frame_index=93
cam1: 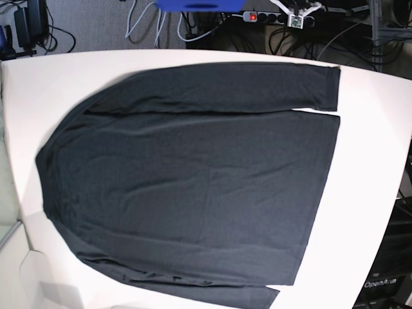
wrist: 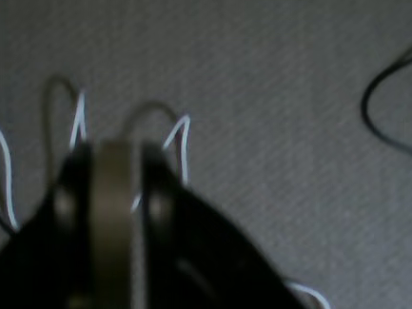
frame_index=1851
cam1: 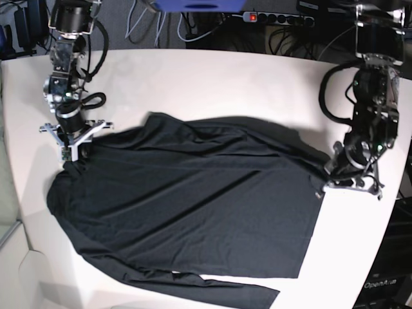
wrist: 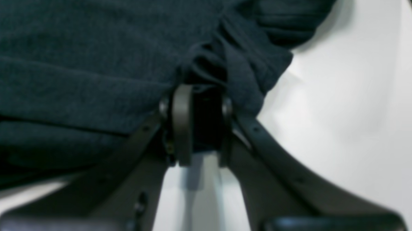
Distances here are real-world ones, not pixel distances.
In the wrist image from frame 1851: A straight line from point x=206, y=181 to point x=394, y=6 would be 9.6 inches long.
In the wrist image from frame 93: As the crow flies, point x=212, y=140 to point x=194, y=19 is 6.2 inches.
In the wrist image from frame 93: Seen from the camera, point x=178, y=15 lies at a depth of 27.9 inches.
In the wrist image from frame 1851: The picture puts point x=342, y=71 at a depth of 6.1 inches.
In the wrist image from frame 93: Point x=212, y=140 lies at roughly 27.8 inches from the camera.
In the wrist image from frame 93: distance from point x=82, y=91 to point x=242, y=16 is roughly 9.1 inches
